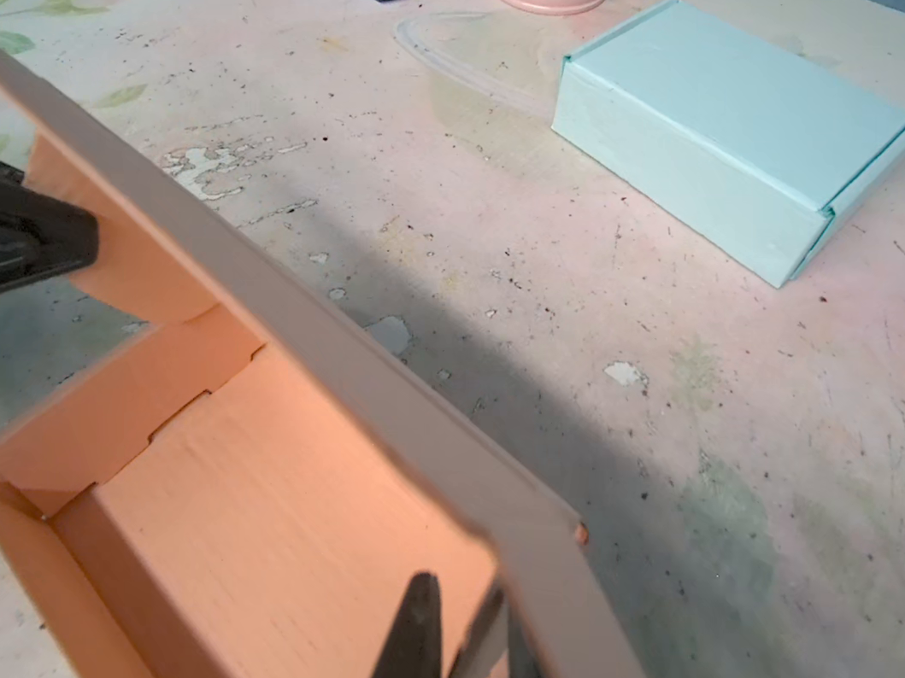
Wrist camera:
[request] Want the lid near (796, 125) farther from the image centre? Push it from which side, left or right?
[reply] left
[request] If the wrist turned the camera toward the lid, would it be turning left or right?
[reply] right
